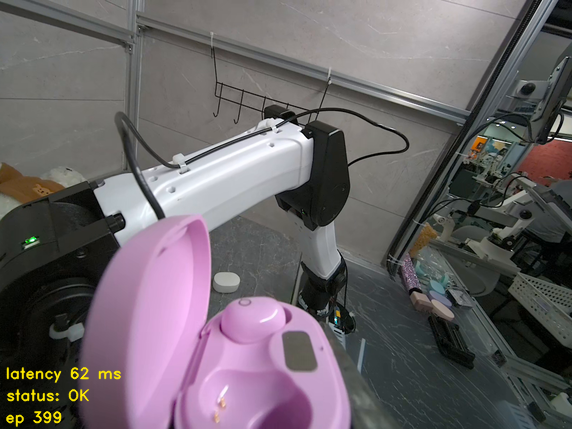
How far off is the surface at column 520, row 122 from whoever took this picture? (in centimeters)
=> 65.2 cm
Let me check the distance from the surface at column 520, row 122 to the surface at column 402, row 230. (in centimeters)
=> 37.5 cm
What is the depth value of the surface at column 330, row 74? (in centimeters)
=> 65.6 cm
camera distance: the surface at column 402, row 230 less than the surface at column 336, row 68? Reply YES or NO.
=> NO
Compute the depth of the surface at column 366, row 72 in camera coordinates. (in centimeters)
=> 66.4 cm
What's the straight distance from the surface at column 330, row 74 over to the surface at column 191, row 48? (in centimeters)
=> 44.2 cm
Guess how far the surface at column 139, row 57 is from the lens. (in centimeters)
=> 74.6 cm
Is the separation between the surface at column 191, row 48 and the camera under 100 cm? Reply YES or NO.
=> YES
